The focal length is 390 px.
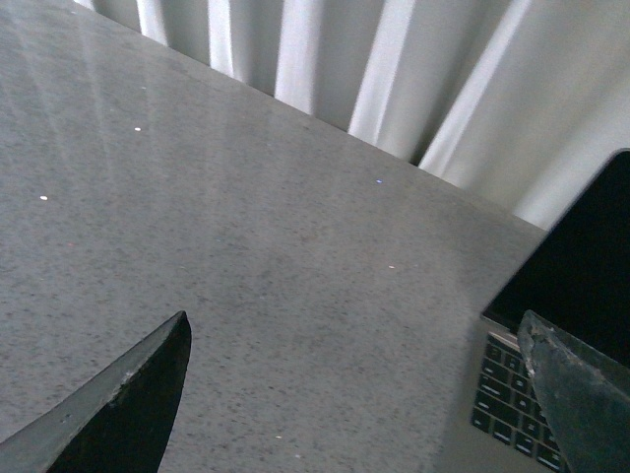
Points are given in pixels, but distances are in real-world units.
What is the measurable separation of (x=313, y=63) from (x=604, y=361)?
1.980ft

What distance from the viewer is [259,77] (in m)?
0.714

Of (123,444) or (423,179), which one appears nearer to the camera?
(123,444)

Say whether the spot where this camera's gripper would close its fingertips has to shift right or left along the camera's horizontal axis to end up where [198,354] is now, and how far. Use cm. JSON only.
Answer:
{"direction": "left", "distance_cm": 10.6}

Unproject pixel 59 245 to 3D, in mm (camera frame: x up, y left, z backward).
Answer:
(-3, 247, -377)

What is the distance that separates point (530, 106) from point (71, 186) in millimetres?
568

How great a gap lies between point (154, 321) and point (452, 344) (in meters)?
0.286

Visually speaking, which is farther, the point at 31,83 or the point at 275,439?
the point at 31,83

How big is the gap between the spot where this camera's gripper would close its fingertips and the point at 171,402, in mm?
46

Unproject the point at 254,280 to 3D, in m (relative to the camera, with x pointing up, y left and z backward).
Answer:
(-0.038, 0.061, -0.399)

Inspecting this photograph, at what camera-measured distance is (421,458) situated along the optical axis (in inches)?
12.05

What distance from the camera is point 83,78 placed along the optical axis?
0.614m

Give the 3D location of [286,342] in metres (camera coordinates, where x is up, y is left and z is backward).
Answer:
(-0.090, 0.025, -0.356)

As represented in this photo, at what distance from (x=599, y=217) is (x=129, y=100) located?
621 mm

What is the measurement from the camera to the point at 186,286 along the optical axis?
37.6 cm

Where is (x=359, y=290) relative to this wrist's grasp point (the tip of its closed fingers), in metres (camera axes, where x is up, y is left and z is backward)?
(-0.030, -0.040, -0.319)

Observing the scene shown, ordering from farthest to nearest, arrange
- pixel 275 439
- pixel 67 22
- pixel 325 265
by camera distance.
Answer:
pixel 67 22 > pixel 325 265 > pixel 275 439

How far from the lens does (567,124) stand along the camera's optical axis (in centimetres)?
52.0

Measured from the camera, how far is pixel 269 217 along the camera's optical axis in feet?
1.559

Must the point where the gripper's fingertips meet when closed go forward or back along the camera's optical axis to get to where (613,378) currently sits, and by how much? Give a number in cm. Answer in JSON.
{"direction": "back", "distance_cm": 2.8}

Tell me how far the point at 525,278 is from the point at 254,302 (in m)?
0.262

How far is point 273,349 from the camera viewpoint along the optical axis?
347 mm

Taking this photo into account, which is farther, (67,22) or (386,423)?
(67,22)

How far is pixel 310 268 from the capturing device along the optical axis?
1.406ft

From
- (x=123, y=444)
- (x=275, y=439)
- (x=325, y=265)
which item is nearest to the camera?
(x=123, y=444)

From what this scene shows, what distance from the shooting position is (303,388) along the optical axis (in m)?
0.327

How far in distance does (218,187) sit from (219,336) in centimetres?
21.7
